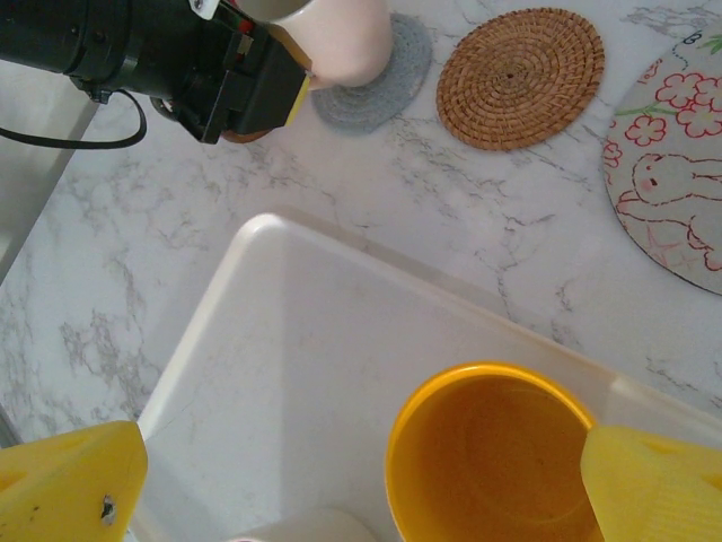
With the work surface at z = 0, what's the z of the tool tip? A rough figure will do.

about 18 cm

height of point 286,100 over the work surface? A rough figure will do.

about 8 cm

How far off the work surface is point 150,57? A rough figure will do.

about 16 cm

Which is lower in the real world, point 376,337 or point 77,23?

point 376,337

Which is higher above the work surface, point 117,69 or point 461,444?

point 117,69

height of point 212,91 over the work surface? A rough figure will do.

about 13 cm

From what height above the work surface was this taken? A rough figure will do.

about 27 cm

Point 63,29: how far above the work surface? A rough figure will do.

about 20 cm

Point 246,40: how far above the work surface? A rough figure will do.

about 13 cm

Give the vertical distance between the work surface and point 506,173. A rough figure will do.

about 0 cm

